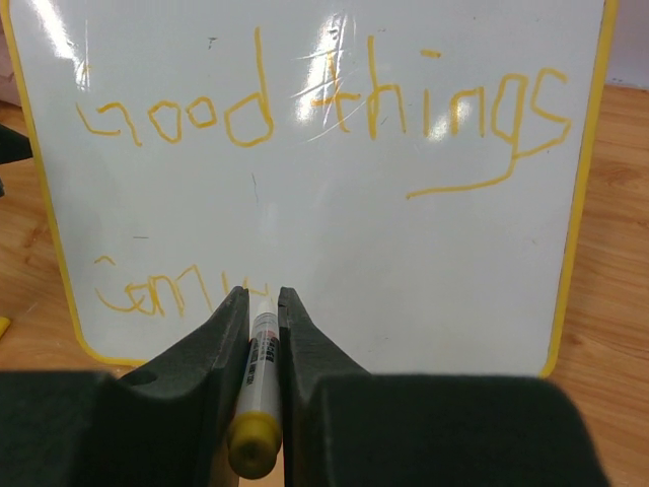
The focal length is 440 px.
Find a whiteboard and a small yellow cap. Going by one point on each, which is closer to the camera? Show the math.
Whiteboard: at (330, 149), depth ≈ 26.1 cm
Small yellow cap: at (256, 428), depth ≈ 8.1 cm
Comparison: 8.1 < 26.1
Closer to the camera: small yellow cap
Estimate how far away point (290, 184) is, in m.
0.27
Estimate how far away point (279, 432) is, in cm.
8.3
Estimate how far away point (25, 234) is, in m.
0.47
